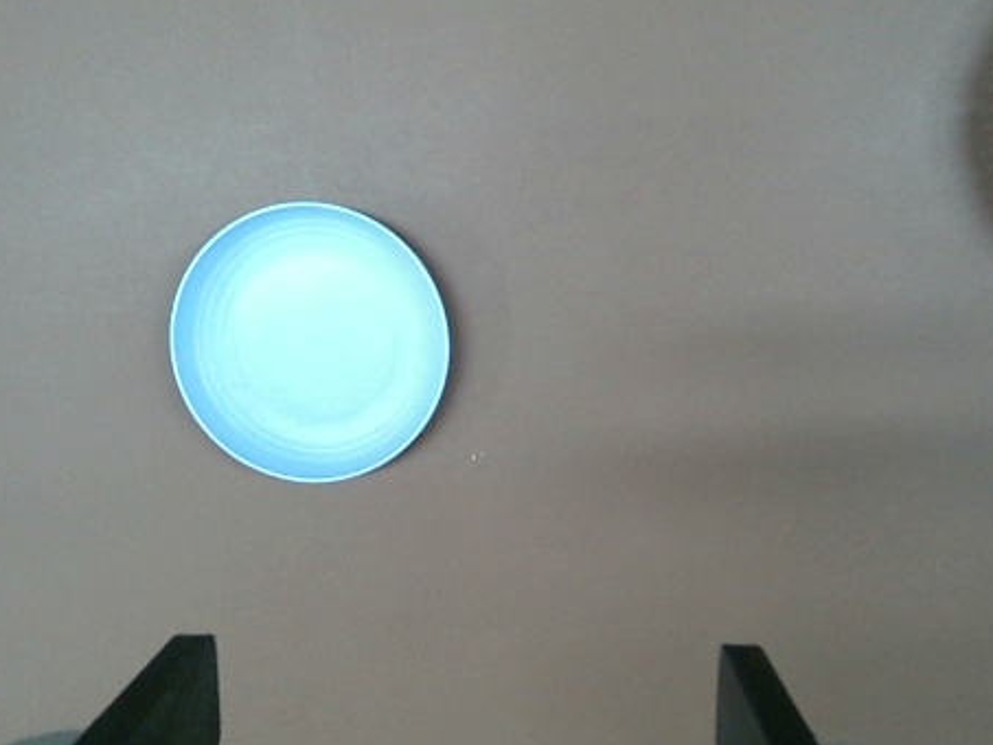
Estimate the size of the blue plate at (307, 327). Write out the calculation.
Actual size ~ 19.8 cm
Edges: (310, 202), (310, 480)
Size in pixels = 480 - 202 = 278 px
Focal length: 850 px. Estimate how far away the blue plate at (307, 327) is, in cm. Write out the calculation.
Depth = focal length * actual size / size in pixels = 850 * 19.8 / 278 = 60.5 cm
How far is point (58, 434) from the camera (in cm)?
63.7
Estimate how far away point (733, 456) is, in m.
0.627
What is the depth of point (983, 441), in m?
0.621
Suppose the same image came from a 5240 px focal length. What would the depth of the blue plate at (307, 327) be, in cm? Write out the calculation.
Depth = focal length * actual size / size in pixels = 5240 * 19.8 / 278 = 373.2 cm
